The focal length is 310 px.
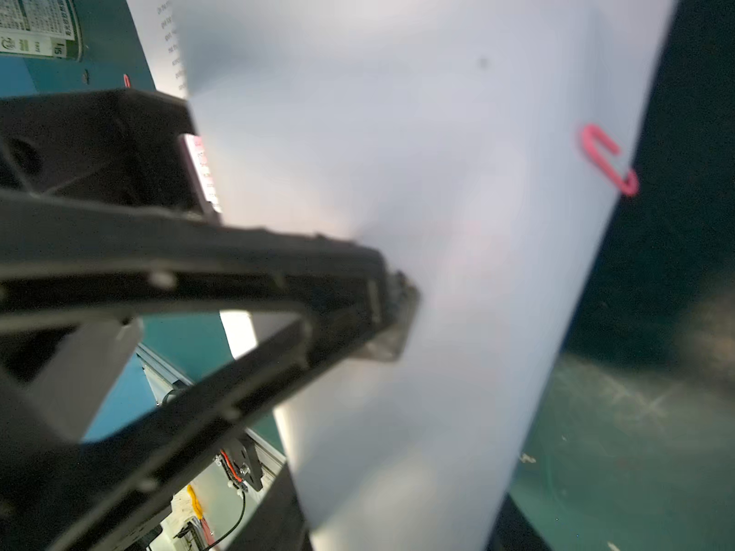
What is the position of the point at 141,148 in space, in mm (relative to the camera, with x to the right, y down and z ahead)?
(-89, -47, 123)

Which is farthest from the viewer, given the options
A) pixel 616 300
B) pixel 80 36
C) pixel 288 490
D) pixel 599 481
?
pixel 80 36

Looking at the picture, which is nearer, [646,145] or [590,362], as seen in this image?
[646,145]

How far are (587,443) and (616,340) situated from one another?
0.043 metres

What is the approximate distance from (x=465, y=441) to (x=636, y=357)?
64 mm

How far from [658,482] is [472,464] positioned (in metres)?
0.083

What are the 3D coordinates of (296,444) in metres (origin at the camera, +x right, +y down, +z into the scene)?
(-0.016, 0.036, 0.074)

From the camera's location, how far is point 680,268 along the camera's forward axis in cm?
7.9

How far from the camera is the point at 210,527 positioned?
0.706 m

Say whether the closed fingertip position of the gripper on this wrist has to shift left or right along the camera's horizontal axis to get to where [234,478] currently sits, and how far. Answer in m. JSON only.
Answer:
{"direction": "left", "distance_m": 0.170}

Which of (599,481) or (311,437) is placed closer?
(311,437)

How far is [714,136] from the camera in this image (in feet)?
0.218

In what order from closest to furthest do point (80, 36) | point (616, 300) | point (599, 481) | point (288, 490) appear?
1. point (288, 490)
2. point (616, 300)
3. point (599, 481)
4. point (80, 36)

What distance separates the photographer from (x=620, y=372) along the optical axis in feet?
0.320

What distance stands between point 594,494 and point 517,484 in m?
0.031

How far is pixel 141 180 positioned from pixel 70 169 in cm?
2.6

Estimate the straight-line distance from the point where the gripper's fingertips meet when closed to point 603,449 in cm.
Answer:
8.2

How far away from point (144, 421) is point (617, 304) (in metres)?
0.119

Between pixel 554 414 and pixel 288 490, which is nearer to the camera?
pixel 288 490

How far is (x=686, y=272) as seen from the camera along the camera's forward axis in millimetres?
79

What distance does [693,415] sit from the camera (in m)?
0.090

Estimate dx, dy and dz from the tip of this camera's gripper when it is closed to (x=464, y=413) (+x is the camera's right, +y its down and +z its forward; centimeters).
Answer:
(1.9, -1.5, -2.4)

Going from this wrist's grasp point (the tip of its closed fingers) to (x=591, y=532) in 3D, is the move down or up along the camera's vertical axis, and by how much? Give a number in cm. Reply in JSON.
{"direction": "down", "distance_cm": 5.1}

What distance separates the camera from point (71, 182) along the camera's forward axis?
102 mm

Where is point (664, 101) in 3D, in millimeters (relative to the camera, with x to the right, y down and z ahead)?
(71, -39, 69)

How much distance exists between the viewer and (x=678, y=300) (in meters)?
0.082

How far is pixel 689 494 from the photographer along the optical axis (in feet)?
0.323
